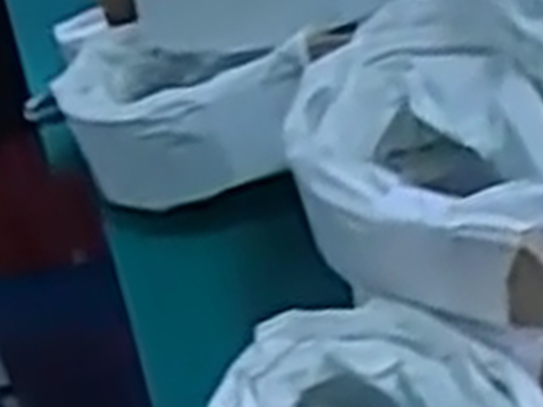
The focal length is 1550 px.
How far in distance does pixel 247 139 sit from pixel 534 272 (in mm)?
143

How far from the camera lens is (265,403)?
1.529 feet

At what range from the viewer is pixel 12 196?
3.512ft

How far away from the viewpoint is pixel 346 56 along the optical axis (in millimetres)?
510

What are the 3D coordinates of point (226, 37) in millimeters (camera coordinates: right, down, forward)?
(-17, -62, 590)

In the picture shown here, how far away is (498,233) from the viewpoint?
44.2 cm

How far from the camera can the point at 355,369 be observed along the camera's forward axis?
48.3 centimetres

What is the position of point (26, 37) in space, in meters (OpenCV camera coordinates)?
(-0.143, -0.097, 0.935)

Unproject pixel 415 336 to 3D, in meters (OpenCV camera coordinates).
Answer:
(0.045, 0.042, 0.481)

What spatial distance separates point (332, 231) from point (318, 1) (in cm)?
13.0

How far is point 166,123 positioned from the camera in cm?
55.4

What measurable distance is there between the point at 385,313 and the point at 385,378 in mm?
21

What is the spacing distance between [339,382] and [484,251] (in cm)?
6.9

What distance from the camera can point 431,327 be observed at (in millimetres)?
480

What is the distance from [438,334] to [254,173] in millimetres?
117

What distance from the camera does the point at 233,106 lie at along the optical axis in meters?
0.548

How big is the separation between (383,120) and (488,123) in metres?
0.035

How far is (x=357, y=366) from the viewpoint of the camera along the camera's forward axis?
483 millimetres
